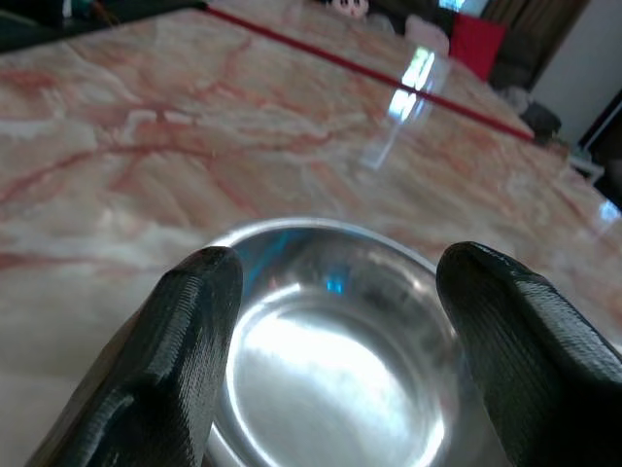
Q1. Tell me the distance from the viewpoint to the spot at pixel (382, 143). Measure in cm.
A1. Around 54.4 centimetres.

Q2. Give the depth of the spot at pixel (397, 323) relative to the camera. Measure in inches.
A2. Around 9.8 inches.

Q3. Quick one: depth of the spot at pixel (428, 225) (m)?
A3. Around 0.401 metres.

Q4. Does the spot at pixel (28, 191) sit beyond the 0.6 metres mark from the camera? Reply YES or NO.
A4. NO.

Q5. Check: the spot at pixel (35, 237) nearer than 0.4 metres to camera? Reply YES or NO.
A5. YES.

